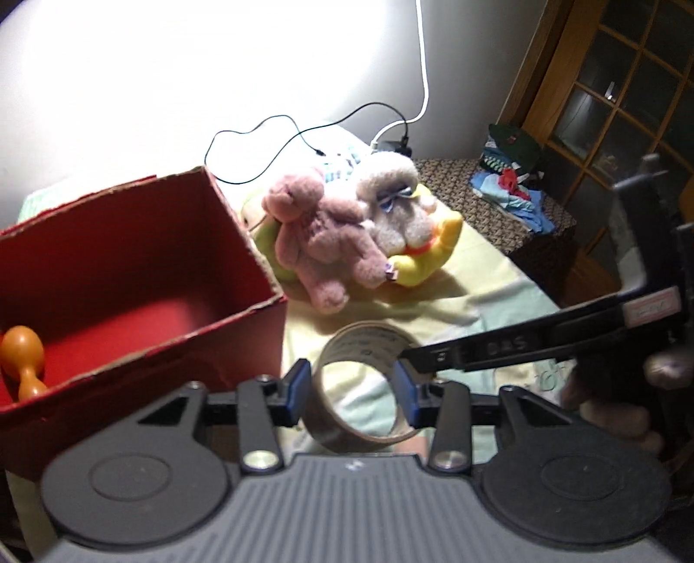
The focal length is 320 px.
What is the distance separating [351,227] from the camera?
1.048ft

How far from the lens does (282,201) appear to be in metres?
0.299

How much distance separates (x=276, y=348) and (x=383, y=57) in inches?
32.22

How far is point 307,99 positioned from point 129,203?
1.915 feet

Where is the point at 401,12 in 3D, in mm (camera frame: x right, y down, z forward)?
(113, -724, 611)

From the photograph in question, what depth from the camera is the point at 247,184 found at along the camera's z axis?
1.618 feet

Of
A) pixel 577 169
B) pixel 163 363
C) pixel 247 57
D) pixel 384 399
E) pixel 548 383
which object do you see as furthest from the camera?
pixel 577 169

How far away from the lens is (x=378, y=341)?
214 millimetres

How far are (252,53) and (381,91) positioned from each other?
1.322 feet

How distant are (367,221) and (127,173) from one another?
0.463m

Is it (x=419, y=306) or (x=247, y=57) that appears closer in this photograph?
(x=419, y=306)

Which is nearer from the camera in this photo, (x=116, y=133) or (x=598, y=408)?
(x=598, y=408)

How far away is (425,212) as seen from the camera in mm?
362

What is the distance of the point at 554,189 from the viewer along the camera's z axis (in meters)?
1.324

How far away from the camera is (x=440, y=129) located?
105.2 cm

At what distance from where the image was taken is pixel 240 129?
627mm

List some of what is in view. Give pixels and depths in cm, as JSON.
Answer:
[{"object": "pink plush bear", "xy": [329, 247], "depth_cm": 31.9}, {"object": "patterned cabinet", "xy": [459, 186], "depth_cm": 98.0}, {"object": "red cardboard box", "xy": [129, 259], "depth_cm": 27.9}]

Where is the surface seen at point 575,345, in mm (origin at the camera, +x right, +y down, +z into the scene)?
(92, 25, 112)
